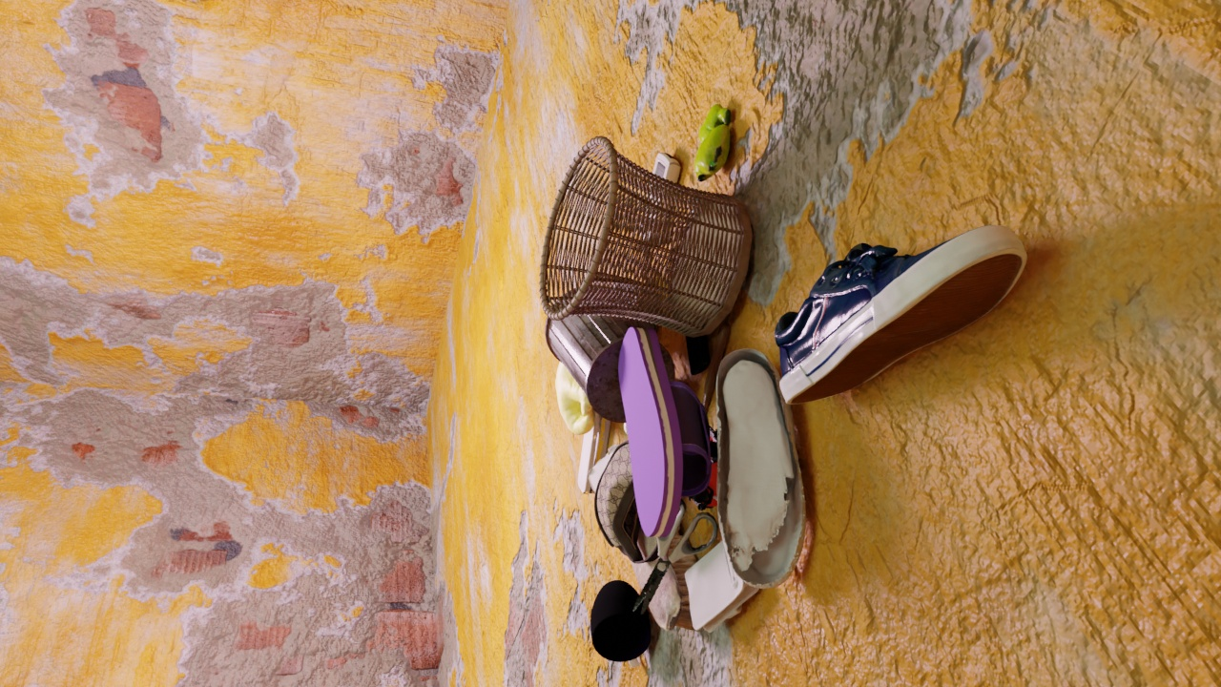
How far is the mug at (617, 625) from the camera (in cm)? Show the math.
Edges: (620, 580), (620, 661)
Physical size across the view ≈ 11.8 cm
Size in pixels = 661 − 580 = 81 px
Focal length ≈ 880 px
Distance from the camera = focal length × physical size ÷ size in pixels = 880 × 11.8 ÷ 81 = 128.2 cm
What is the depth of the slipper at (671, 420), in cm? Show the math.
Edges: (638, 327), (666, 538)
Physical size across the view ≈ 24.3 cm
Size in pixels = √((666 − 638)² + (538 − 327)²) = 213 px
Distance from the camera = focal length × physical size ÷ size in pixels = 880 × 24.3 ÷ 213 = 100.4 cm
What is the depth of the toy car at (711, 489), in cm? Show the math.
Edges: (710, 429), (708, 509)
Physical size across the view ≈ 9.7 cm
Size in pixels = √((710 − 708)² + (509 − 429)²) = 80 px
Distance from the camera = focal length × physical size ÷ size in pixels = 880 × 9.7 ÷ 80 = 106.7 cm
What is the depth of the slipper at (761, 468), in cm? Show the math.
Edges: (759, 352), (762, 588)
Physical size across the view ≈ 24.9 cm
Size in pixels = √((762 − 759)² + (588 − 352)²) = 236 px
Distance from the camera = focal length × physical size ÷ size in pixels = 880 × 24.9 ÷ 236 = 92.8 cm
